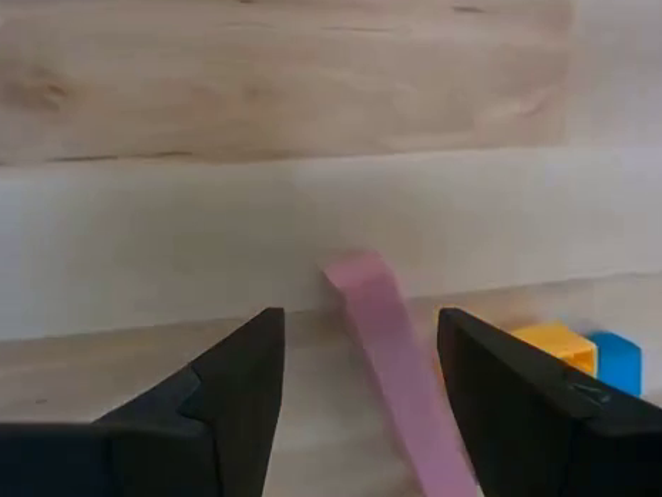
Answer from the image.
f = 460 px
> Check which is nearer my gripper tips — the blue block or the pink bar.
the pink bar
